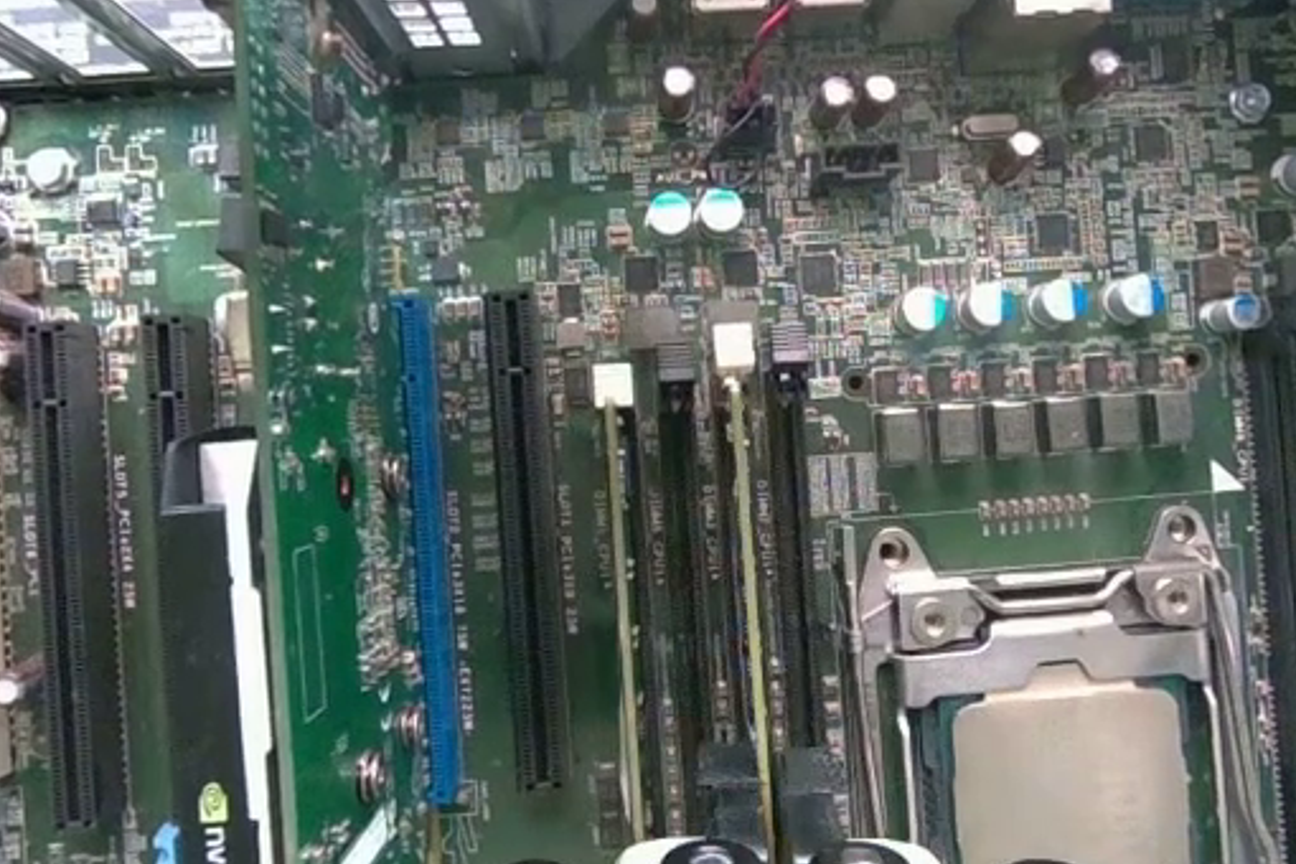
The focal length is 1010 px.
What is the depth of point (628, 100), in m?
0.191
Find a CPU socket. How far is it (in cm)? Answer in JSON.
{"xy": [1066, 761], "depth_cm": 18.4}
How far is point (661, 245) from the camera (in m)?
0.190
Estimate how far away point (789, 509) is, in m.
0.187
